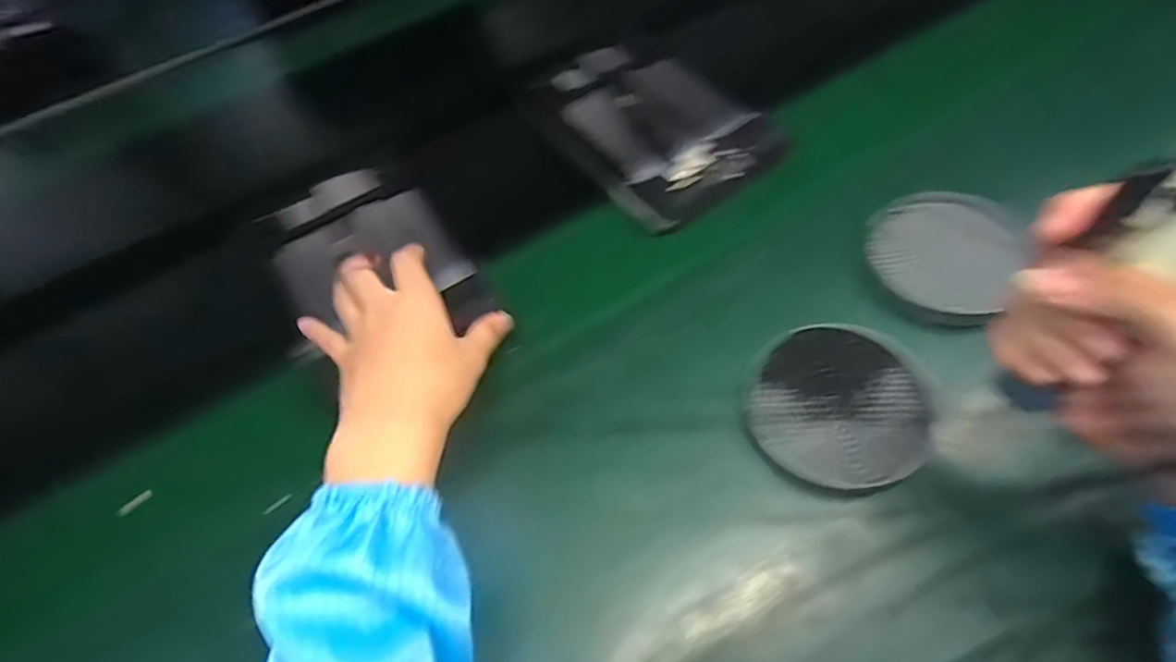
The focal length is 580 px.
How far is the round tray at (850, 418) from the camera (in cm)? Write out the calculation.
Opposite edges: (744, 407), (934, 407)
True span ≈ 12.6 cm
Span in pixels = 934 − 744 = 190 px
Distance from the camera = focal length × true span ÷ span in pixels = 580 × 12.6 ÷ 190 = 38.5 cm
